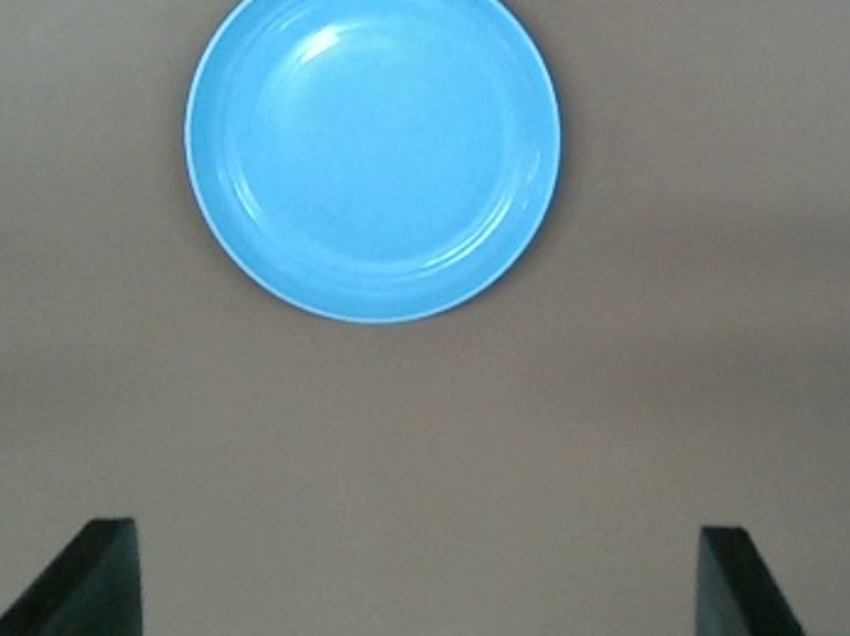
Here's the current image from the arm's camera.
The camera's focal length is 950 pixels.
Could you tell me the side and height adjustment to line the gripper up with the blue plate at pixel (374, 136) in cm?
left by 5.0 centimeters, up by 5.4 centimeters

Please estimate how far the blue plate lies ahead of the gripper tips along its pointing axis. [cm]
~37.3 centimeters

